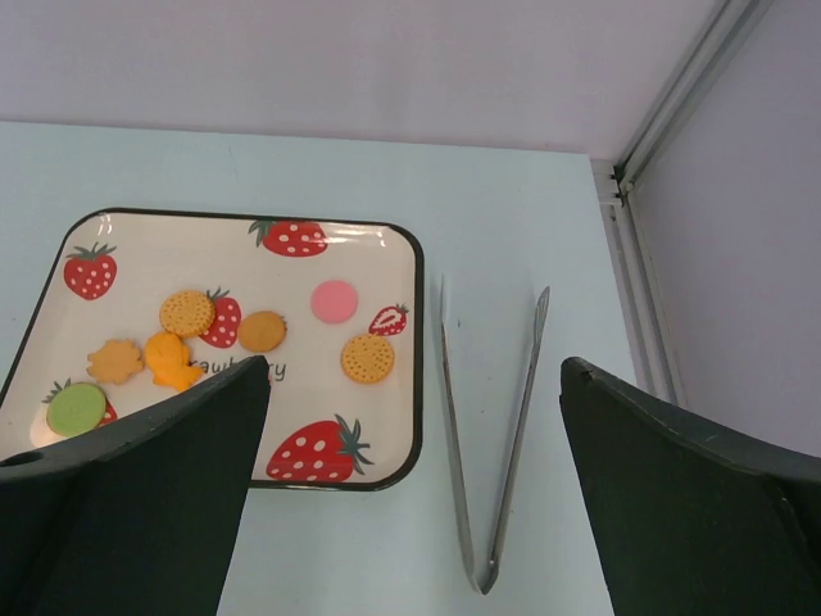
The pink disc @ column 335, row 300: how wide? 4.5 cm
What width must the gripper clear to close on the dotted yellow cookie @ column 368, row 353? 4.8 cm
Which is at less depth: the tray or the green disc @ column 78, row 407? the green disc
